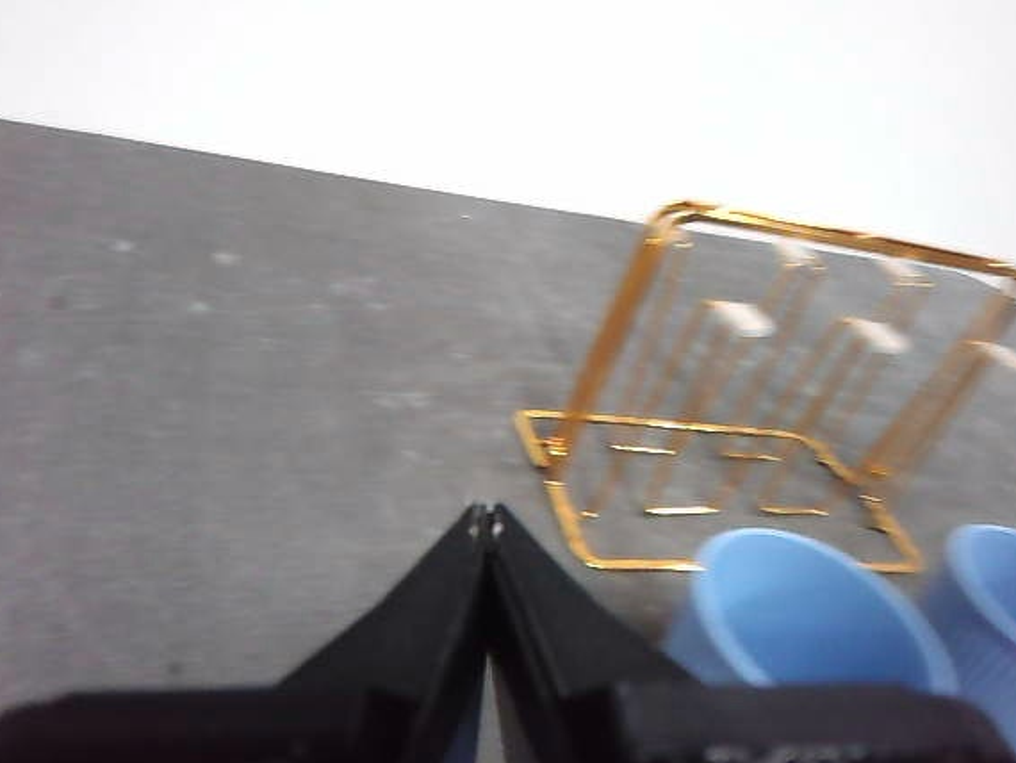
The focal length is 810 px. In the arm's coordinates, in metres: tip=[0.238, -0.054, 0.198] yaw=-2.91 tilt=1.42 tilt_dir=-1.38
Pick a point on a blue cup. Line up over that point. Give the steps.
Blue cup: pixel (783, 608)
Spot straight below the gripper: below the picture
Error right in the picture ≈ 0.144 m
Error up in the picture ≈ 0.118 m
Picture right, in the arm's axes = (cos(yaw), sin(yaw)) = (cos(-2.91), sin(-2.91)) = (-0.973, -0.230)
Picture up, in the arm's axes = (-sin(yaw), cos(yaw)) = (0.230, -0.973)
Move = error right × picture right + error up × picture up = 0.144 × (-0.973, -0.230) + 0.118 × (0.230, -0.973) = (-0.113, -0.148) m
Target = tip + move = (0.238, -0.054) + (-0.113, -0.148) = (0.125, -0.202) m
Distance to move = √((-0.113)² + (-0.148)²) = 0.186 m
Already lined up (within 0.02 m)? 0.186 ≥ 0.02, so no
